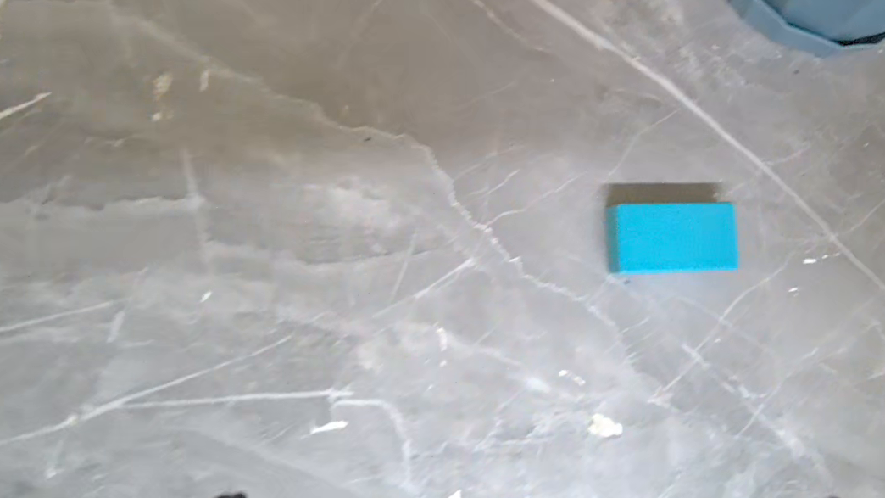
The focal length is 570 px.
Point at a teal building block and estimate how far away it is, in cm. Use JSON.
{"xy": [671, 238], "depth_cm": 26.2}
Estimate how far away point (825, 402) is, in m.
0.283
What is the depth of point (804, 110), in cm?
30.3
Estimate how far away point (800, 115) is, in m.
0.302
